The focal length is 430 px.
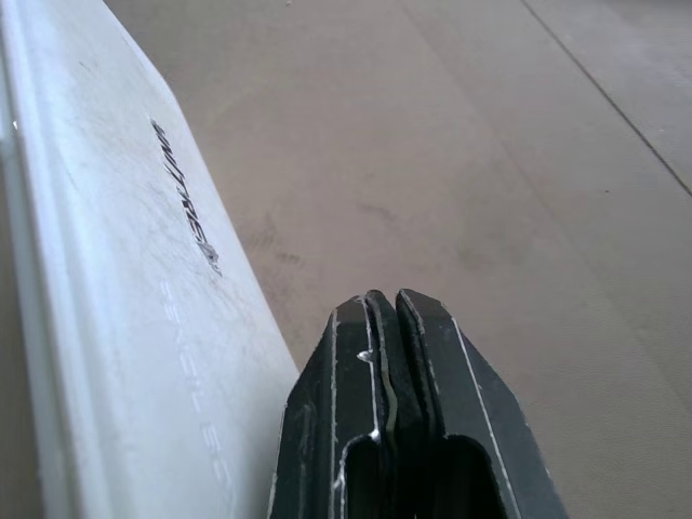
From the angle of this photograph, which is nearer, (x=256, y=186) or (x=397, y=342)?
(x=397, y=342)

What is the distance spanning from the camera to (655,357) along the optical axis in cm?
11.1

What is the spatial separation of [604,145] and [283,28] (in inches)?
6.15

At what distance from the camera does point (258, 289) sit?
0.14 meters

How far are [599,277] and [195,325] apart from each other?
0.368 feet

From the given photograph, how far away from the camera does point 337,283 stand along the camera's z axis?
0.15 metres

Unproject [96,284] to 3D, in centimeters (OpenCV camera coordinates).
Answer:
(-3.9, 0.4, 6.8)

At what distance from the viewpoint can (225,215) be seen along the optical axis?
0.554 ft

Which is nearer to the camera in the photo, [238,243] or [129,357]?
[129,357]

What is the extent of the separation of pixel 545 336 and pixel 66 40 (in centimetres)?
15.9

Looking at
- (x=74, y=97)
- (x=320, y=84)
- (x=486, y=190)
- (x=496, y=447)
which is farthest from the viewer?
(x=320, y=84)

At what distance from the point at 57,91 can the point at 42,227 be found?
0.148ft

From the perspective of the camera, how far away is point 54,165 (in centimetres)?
7.9

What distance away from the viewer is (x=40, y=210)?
0.07m

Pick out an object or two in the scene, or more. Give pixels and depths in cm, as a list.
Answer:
- lid (130, 303): 7.2 cm

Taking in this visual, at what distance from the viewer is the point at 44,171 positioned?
0.251 feet

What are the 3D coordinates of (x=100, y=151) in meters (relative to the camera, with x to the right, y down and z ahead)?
(-0.054, -0.024, 0.096)

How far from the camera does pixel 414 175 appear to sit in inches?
6.16
